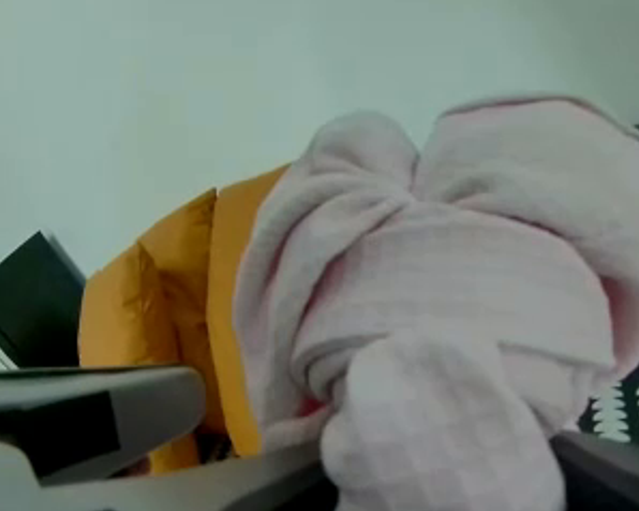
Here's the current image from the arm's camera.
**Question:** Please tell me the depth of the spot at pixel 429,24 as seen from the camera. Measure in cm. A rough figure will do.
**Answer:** The depth is 40 centimeters.

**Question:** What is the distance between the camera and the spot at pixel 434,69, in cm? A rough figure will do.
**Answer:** Roughly 44 centimeters from the viewpoint.

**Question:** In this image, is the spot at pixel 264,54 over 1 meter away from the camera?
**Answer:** No.

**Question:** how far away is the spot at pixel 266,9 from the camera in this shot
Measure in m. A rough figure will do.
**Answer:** The spot at pixel 266,9 sits about 0.51 meters away.

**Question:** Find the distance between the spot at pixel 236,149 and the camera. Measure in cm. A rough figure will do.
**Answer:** Around 69 centimeters.

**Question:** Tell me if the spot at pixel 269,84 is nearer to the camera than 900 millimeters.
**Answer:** Yes.

